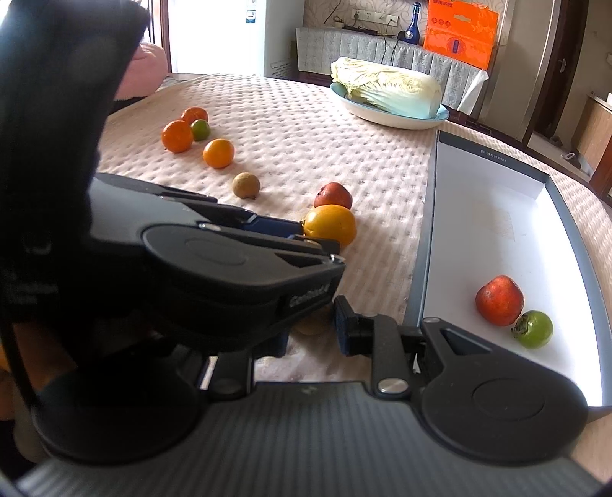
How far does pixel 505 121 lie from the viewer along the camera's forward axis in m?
1.610

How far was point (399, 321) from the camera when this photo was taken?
0.565 ft

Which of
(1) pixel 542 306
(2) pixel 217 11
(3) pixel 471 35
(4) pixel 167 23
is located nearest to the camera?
(1) pixel 542 306

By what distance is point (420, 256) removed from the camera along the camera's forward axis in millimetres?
185

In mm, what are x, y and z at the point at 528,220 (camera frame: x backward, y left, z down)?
(-263, -258, -18)

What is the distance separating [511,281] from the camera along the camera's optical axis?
6.13 inches

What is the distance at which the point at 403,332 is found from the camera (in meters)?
0.086

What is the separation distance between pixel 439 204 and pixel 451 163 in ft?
0.308

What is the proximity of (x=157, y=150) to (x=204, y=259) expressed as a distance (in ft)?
1.035

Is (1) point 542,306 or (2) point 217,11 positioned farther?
(2) point 217,11

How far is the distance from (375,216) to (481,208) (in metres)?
0.130

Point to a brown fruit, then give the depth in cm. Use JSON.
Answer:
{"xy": [312, 326], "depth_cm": 15.6}

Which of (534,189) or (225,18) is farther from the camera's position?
(225,18)

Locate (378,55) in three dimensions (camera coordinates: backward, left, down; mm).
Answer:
(-1452, -416, -1100)

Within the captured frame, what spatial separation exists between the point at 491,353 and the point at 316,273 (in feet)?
0.200

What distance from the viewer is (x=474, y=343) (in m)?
0.069

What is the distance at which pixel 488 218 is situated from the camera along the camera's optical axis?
25.4cm

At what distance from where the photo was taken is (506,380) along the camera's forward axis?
49mm
